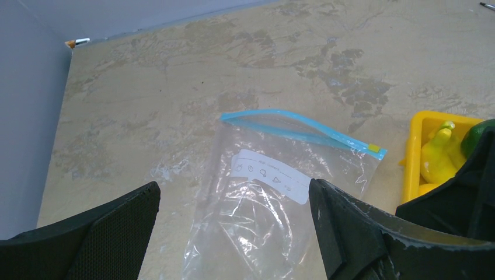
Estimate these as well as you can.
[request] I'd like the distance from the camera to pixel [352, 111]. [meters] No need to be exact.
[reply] 0.41 m
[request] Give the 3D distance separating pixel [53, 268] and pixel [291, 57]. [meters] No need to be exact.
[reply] 0.47 m
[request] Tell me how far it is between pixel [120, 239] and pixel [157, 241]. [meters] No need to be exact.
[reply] 0.31 m
